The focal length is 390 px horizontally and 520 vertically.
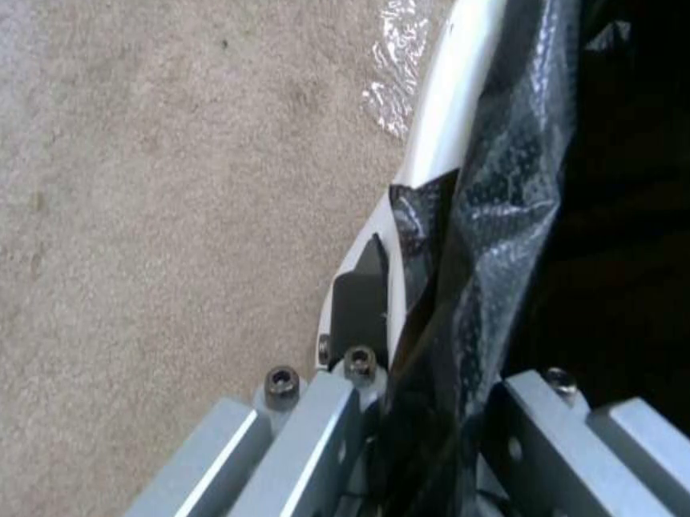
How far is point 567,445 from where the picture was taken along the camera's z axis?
0.07m

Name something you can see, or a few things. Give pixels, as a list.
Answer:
- white outer wall (444, 115)

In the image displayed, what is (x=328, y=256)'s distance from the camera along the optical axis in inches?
13.49

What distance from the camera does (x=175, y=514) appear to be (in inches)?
2.52

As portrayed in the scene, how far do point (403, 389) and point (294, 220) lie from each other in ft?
0.87

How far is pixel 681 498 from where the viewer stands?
0.209 ft

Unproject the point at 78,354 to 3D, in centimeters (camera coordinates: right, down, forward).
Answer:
(-20.0, 5.5, 29.5)

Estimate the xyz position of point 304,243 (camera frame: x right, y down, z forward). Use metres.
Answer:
(-0.035, -0.010, 0.341)

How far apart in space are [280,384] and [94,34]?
1.129ft

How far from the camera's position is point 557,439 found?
0.07 m

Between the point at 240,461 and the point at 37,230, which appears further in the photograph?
the point at 37,230

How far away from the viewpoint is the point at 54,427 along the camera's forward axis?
28.6 cm

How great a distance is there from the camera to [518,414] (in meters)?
0.08

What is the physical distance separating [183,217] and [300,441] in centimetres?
28.3

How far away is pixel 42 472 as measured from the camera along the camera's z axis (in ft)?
0.92

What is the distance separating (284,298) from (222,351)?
59mm

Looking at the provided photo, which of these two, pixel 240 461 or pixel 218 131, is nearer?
pixel 240 461

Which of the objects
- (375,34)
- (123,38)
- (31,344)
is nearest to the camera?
(31,344)
